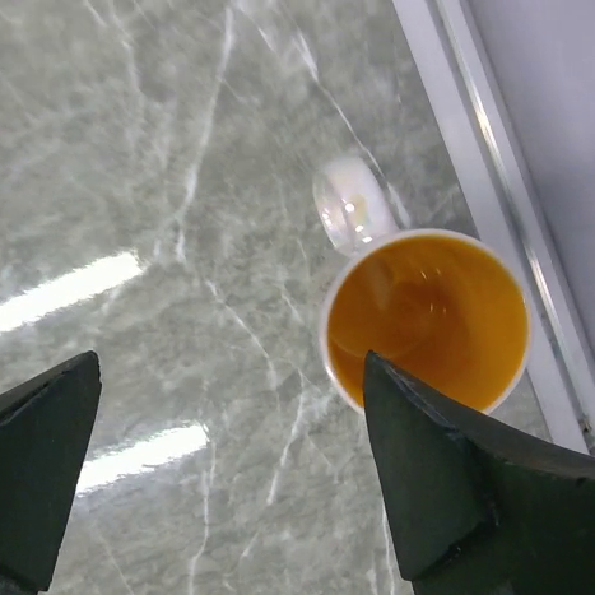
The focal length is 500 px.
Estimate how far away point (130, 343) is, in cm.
34.1
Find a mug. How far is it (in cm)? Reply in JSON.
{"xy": [427, 298], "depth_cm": 31.2}
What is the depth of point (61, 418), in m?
0.12
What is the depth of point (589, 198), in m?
0.30
